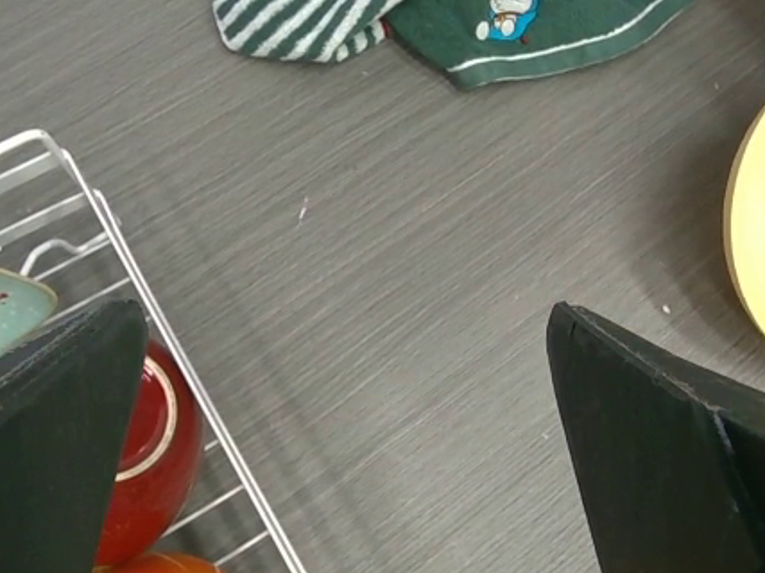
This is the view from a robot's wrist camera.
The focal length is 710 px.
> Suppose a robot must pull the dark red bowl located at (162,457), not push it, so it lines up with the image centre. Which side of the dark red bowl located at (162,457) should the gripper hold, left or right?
Right
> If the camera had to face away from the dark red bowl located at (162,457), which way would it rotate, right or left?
Right
